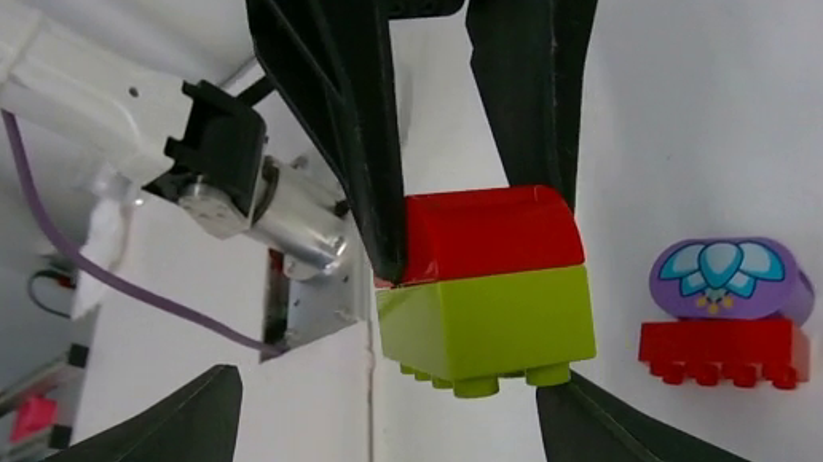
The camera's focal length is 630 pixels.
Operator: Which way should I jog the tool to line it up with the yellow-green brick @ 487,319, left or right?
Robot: Right, judging by the image.
